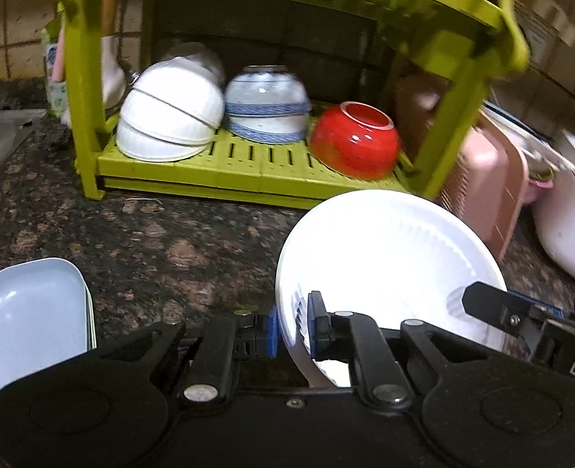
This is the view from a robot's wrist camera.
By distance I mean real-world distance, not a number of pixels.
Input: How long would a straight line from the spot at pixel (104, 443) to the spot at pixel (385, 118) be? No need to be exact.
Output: 41 cm
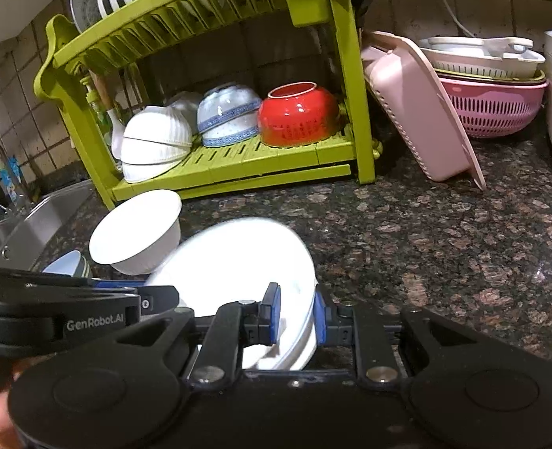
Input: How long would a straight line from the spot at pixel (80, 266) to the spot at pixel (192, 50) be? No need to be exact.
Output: 48 cm
